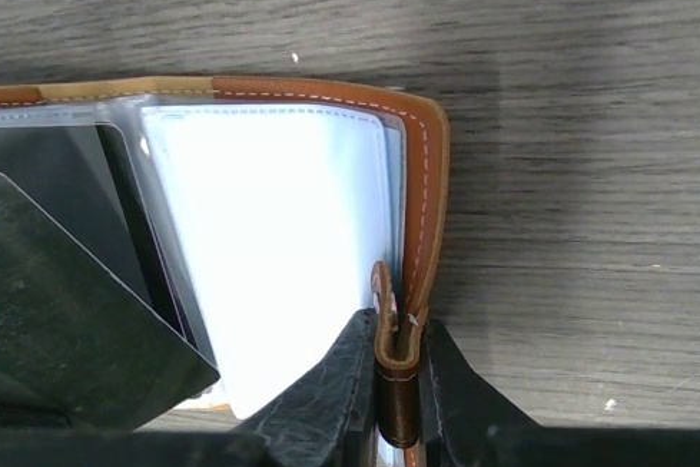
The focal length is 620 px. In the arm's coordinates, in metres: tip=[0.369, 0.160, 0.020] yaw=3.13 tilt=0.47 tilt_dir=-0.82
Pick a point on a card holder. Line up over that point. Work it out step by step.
Card holder: pixel (98, 106)
Spot straight below the gripper: (408, 312)
Gap right in the image ≈ -0.070 m
Gap up in the image ≈ 0.049 m
Image right, in the arm's axes = (cos(yaw), sin(yaw)) = (cos(3.13), sin(3.13)) = (-1.000, 0.012)
Image up, in the arm's axes = (-sin(yaw), cos(yaw)) = (-0.012, -1.000)
Move = gap right × image right + gap up × image up = -0.070 × (-1.000, 0.012) + 0.049 × (-0.012, -1.000) = (0.069, -0.050) m
Target = tip + move = (0.369, 0.160) + (0.069, -0.050) = (0.438, 0.110) m
Distance to move = √(0.069² + (-0.050)²) = 0.085 m
Lined up before the move (within 0.02 m)? 0.085 ≥ 0.02, so no
